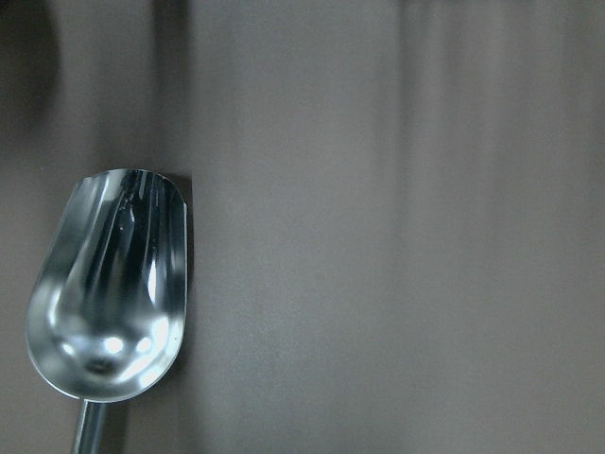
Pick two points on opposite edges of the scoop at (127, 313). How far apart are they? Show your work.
Physical span ≈ 9.7 cm
Opposite edges: (30, 302), (185, 320)
Span in the image = √((185 − 30)² + (320 − 302)²) = 156 px
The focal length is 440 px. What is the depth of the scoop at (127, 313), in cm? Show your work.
Distance = focal length × physical span / span in the image = 440 × 9.7 / 156 = 27.4 cm
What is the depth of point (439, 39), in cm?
30.2
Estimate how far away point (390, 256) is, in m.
0.328
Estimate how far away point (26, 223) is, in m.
0.301
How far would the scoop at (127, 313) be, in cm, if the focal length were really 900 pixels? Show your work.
Distance = focal length × physical span / span in the image = 900 × 9.7 / 156 = 56.0 cm
